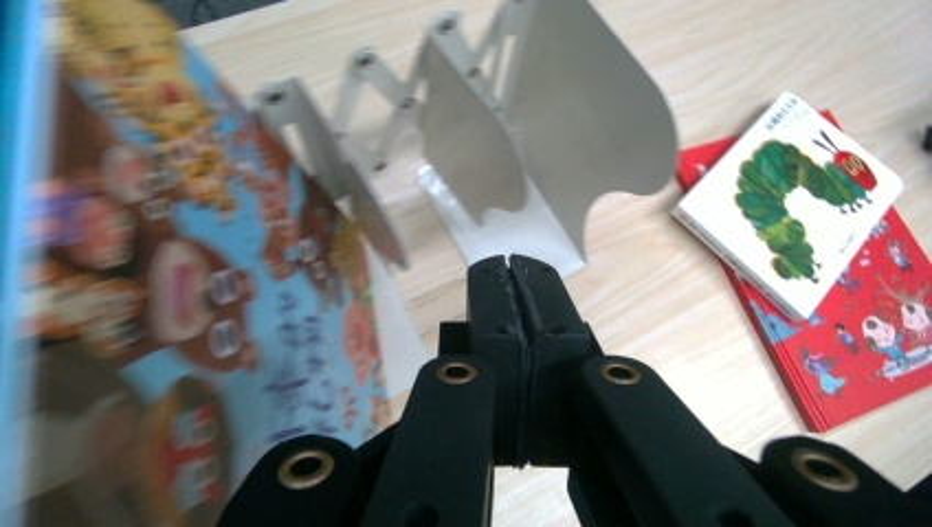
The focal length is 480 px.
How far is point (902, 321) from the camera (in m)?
0.383
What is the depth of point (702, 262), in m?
0.395
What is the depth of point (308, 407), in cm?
20.1
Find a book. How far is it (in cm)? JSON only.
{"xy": [785, 207], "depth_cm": 38.9}
